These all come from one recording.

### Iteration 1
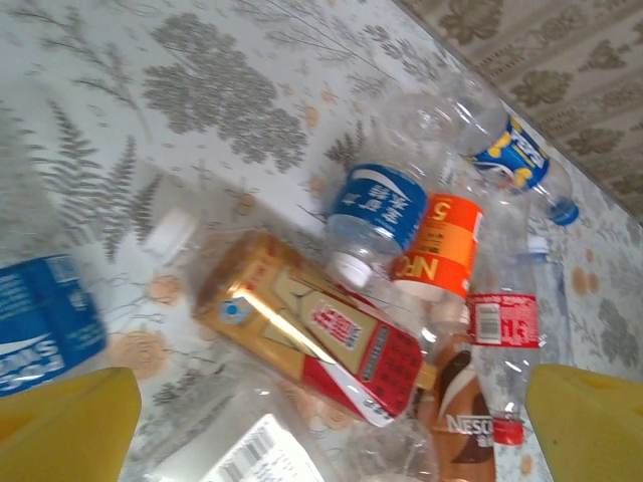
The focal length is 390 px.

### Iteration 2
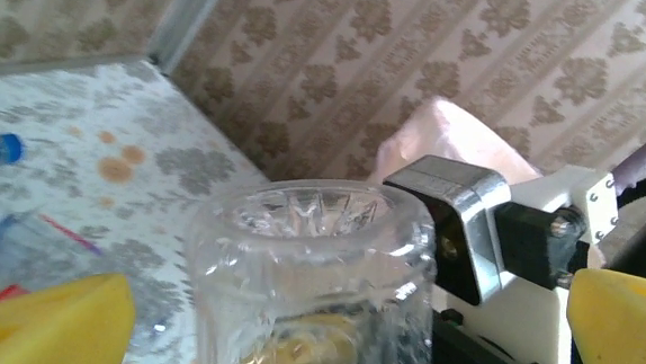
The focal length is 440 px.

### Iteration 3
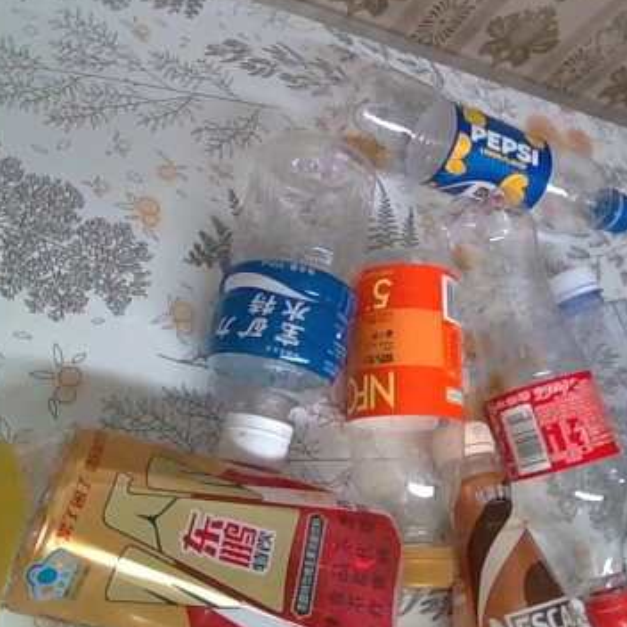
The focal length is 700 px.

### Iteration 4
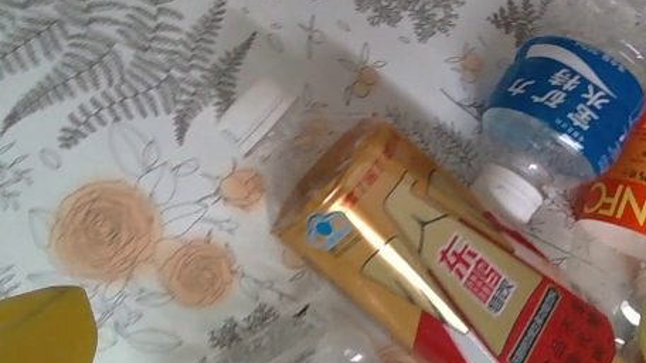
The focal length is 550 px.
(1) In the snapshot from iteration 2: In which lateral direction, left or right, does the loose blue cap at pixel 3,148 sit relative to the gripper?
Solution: left
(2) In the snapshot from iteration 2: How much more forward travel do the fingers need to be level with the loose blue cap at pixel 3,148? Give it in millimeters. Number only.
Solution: 289
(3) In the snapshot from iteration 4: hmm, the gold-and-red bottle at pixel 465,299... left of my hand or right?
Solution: right
